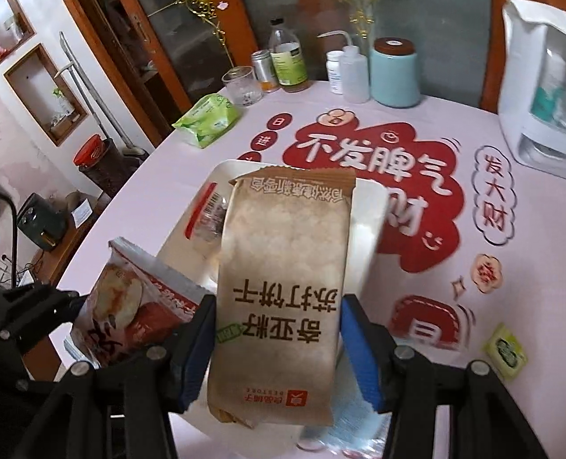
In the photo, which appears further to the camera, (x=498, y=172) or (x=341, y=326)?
(x=498, y=172)

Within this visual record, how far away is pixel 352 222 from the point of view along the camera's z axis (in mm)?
365

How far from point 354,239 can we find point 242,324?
0.895 ft

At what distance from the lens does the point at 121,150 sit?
1.426 meters

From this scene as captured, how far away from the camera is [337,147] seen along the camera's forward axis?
0.469m

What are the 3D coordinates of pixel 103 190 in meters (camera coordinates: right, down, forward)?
(-1.056, -0.230, 1.336)

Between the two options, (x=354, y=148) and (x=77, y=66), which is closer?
(x=354, y=148)

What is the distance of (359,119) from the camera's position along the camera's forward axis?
1.648 feet

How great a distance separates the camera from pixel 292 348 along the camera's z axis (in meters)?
0.106

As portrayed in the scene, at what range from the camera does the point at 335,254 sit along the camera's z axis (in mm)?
114

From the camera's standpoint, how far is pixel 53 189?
1242 mm

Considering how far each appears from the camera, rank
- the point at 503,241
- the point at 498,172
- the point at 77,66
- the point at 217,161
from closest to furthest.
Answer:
the point at 503,241
the point at 498,172
the point at 217,161
the point at 77,66

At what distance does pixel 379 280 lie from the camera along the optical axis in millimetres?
321

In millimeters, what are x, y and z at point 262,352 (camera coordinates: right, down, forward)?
(-8, 52, 106)

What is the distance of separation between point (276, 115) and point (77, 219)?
1.358 meters

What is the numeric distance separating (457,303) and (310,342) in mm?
266

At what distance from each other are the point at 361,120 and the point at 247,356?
1.663ft
